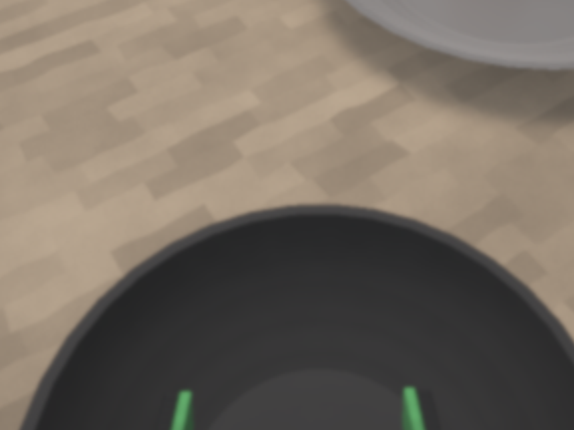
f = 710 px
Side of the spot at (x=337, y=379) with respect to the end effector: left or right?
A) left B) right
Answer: B)
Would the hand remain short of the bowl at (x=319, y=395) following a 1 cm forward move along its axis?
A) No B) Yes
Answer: B)
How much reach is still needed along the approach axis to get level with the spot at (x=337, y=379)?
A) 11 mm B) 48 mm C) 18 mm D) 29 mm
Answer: D)
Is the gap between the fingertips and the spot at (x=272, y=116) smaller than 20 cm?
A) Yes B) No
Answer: A)
